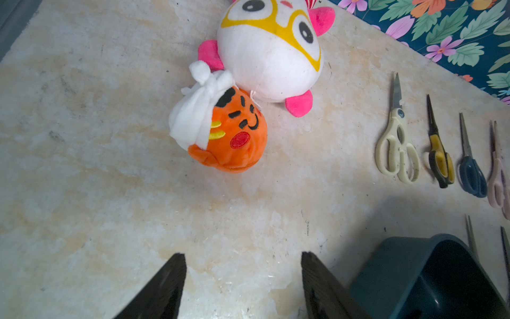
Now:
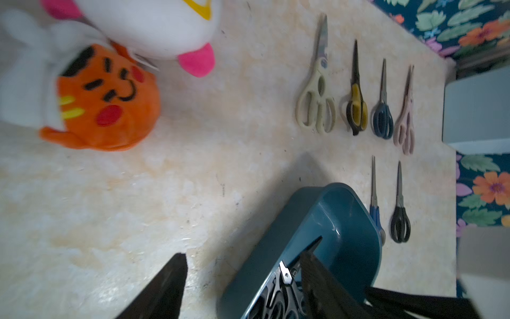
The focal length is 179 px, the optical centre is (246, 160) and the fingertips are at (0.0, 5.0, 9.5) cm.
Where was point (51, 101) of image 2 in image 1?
[205, 125]
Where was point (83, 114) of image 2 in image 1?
[223, 137]
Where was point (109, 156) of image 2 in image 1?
[214, 178]
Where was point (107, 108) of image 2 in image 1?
[240, 134]
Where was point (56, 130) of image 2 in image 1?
[201, 148]
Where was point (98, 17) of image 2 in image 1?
[238, 67]
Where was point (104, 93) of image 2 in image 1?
[240, 121]
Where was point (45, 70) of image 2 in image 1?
[207, 101]
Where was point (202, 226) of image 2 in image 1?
[286, 265]
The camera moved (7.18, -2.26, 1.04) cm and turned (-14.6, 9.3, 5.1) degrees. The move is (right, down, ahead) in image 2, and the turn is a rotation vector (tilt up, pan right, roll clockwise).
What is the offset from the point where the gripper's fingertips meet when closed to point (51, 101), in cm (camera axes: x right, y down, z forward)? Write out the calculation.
Same point in image 1: (205, 125)
Lens distortion: small
With the camera's turn undone = (205, 125) rotated by (14.6, -9.3, -5.1) degrees = (162, 76)
Shift in x = 162 - 51 = 111 px
Pixels from centre = 162 - 246 = -84 px
Depth = (focal length * move right - pixels from centre * move ahead) / shift = (179 * 7.18 - (-84) * 1.04) / 111 = (1285.22 - (-87.36)) / 111 = 1372.58 / 111 = 12.4 cm
Right of the camera: about -13.6 cm
Down from the camera: about -3.8 cm
Offset = (right, down, depth) - fingertips = (-13.6, -3.8, 12.4) - (0.0, 5.0, 9.5) = (-13.6, -8.8, 2.9) cm
Between the fingers? no
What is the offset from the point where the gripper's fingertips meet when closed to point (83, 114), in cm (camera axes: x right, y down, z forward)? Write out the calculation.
Same point in image 1: (223, 137)
Lens distortion: small
With the camera's turn undone = (223, 137) rotated by (14.6, -9.3, -5.1) degrees = (185, 90)
Shift in x = 185 - 83 = 102 px
Pixels from centre = 185 - 246 = -61 px
Depth = (focal length * move right - pixels from centre * move ahead) / shift = (179 * 7.18 - (-61) * 1.04) / 102 = (1285.22 - (-63.44)) / 102 = 1348.66 / 102 = 13.2 cm
Right of the camera: about -12.1 cm
Down from the camera: about -3.2 cm
Offset = (right, down, depth) - fingertips = (-12.1, -3.2, 13.2) - (0.0, 5.0, 9.5) = (-12.1, -8.2, 3.7) cm
Between the fingers? no
